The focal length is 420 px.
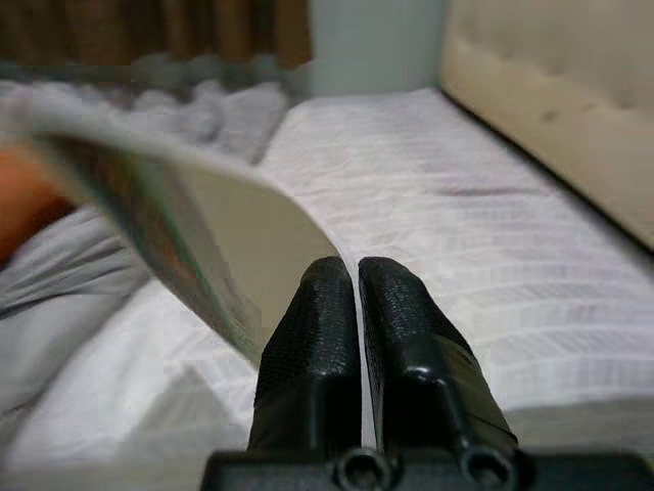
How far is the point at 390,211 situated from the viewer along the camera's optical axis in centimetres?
64.9

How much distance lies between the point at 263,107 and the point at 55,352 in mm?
700

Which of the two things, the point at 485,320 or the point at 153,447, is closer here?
the point at 153,447

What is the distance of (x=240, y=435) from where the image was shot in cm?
37.4

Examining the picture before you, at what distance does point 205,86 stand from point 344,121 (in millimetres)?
375

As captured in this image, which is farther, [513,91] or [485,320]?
[513,91]

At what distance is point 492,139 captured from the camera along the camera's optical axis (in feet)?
2.844

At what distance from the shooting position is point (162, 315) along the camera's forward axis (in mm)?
469

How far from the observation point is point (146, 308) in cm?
47.8

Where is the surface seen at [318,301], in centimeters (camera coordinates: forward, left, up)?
(7.2, 0.2, -1.0)

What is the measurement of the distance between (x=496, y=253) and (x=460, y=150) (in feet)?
1.113

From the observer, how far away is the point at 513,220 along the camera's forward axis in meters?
0.620

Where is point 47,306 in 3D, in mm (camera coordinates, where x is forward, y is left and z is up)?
(427, 290, -65)

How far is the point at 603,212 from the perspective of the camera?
25.04 inches

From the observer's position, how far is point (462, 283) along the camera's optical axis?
1.663 feet

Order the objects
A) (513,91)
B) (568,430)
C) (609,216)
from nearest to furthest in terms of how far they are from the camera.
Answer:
(568,430)
(609,216)
(513,91)

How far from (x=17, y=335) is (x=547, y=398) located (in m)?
0.517

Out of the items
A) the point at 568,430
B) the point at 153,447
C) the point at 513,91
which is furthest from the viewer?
the point at 513,91

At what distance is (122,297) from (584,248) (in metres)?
0.593

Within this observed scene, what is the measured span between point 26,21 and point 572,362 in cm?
120.4

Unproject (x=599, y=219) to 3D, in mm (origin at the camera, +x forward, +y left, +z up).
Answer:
(621, -409, 36)

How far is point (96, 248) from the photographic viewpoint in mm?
457

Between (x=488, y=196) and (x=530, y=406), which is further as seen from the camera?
(x=488, y=196)
